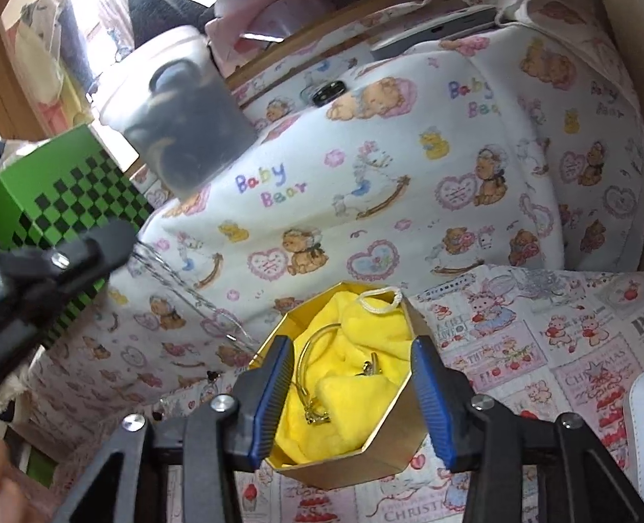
**How far is the surface at (204, 48) from where the picture was taken?**
Approximately 16.8 centimetres

**What's the distance from my viewpoint to the surface at (306, 301)?**
Approximately 21.5 centimetres

**Is the surface at (139, 225) more in the foreground than the surface at (536, 322)? (Y/N)**
N

**Does the surface at (145, 445) fall at a range of less than 9.3 centimetres from the camera? (Y/N)**
Y

**What depth would a depth sensor at the camera report for the surface at (508, 186)?**
Approximately 17.3 centimetres

**Range to the surface at (248, 88)?**
Approximately 23.9 centimetres

